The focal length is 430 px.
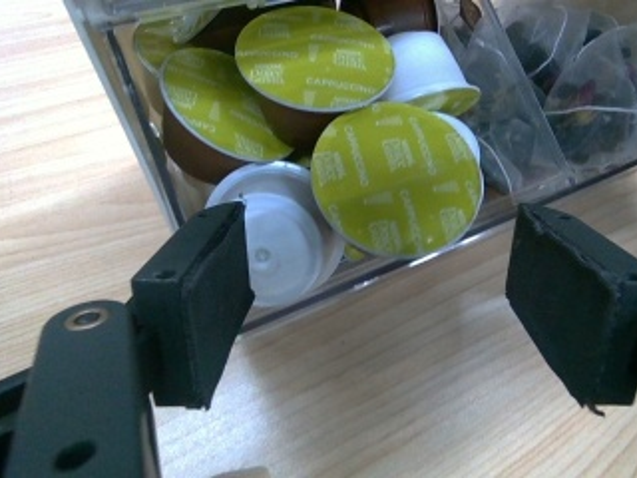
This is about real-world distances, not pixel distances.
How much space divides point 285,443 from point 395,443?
0.143 ft

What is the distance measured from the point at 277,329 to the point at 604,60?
0.180 m

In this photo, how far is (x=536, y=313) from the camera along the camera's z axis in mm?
91

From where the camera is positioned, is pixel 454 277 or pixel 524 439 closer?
pixel 524 439

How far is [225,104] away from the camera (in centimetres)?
15.5

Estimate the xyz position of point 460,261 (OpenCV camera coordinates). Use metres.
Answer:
(0.074, 0.012, 0.219)

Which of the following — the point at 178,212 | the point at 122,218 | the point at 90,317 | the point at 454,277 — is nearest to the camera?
the point at 90,317

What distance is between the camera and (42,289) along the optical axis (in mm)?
215

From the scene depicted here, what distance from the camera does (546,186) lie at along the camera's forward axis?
15.5cm

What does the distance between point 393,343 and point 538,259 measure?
11.4 centimetres

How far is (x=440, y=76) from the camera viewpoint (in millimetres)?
156

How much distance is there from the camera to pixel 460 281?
8.35 inches

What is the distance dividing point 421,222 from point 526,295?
0.041 meters

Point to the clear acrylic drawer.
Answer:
(180, 200)

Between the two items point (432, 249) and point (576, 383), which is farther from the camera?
point (432, 249)

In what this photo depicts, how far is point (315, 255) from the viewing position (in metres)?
0.135

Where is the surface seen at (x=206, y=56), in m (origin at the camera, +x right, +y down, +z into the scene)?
(-0.041, -0.068, 0.163)

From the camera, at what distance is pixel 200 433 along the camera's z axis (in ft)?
0.576
